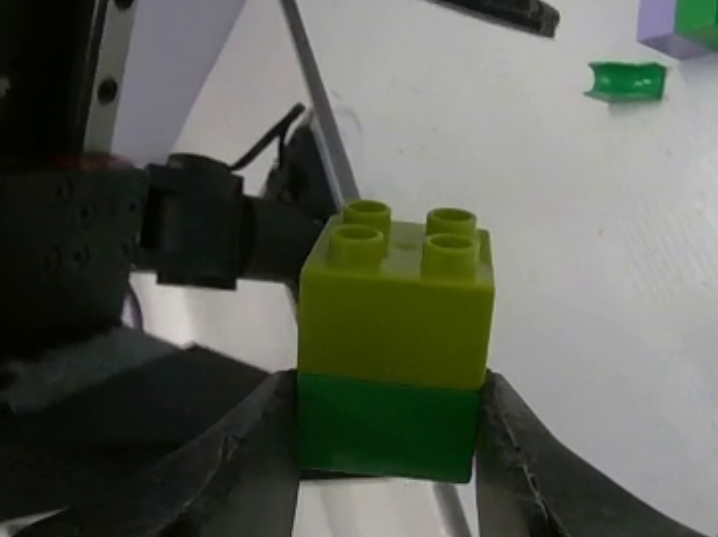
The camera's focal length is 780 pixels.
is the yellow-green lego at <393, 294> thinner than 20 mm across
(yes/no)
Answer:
No.
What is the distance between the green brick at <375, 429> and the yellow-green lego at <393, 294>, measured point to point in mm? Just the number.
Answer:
25
